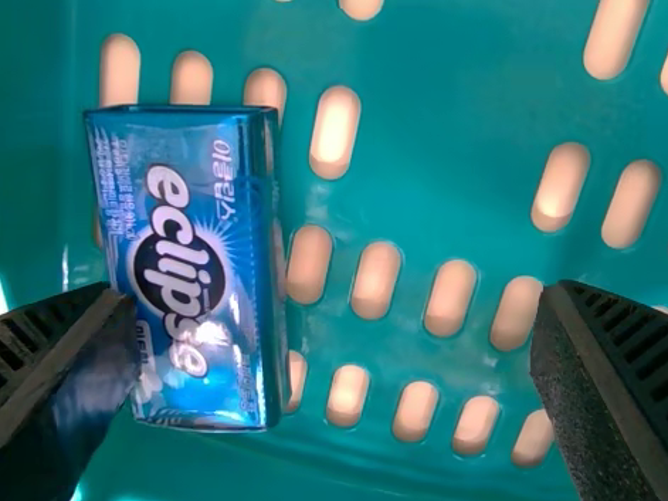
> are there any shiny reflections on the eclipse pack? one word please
yes
> Please tell me the depth of pixel 30,16 as seen from the camera. In cm, please.
12.5 cm
> In terms of distance from the camera, does pixel 115,317 exceed pixel 423,417? Reply YES or NO.
NO
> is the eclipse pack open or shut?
the eclipse pack is shut.
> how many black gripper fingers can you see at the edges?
there are two black gripper fingers.
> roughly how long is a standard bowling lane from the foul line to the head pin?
about 60 feet (18 m)
> Give the depth of the blue box at pixel 183,266 relative to the camera. In cm, please.
12.6 cm
> Kindly provide the distance between the blue box at pixel 183,266 and pixel 430,371. In cm, please.
7.3 cm
